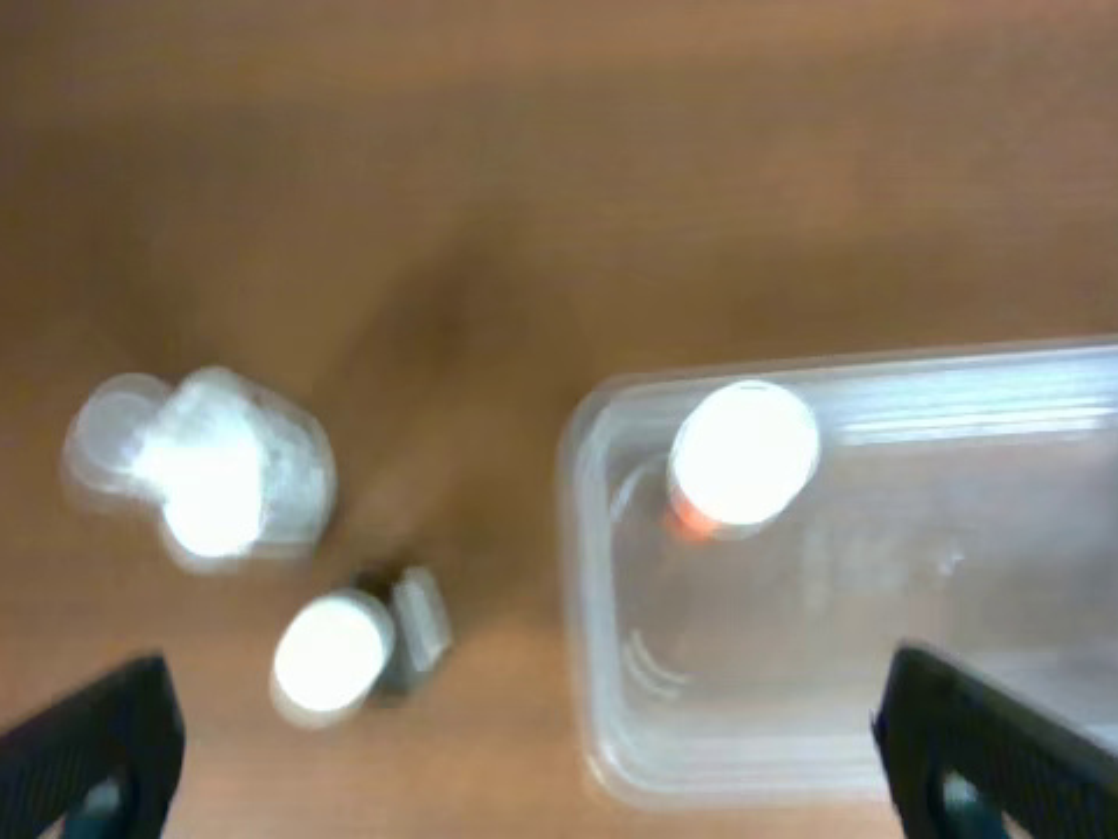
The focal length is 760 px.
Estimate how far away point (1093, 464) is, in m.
0.334
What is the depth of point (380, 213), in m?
0.383
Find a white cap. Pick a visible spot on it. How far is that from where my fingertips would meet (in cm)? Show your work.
Where the fingertips would meet: at (530, 688), depth ≈ 9.5 cm
White cap: at (746, 453), depth ≈ 20.6 cm
Ahead = object depth − fingertip depth = 20.6 − 9.5 = 11.1 cm
Right of the fingertips ≈ 5.8 cm
Down from the fingertips ≈ -2.5 cm
Distance = √(ahead² + right² + down²) = √(11.1² + 5.8² + (-2.5)²) = 12.8 cm
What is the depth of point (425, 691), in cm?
33.8
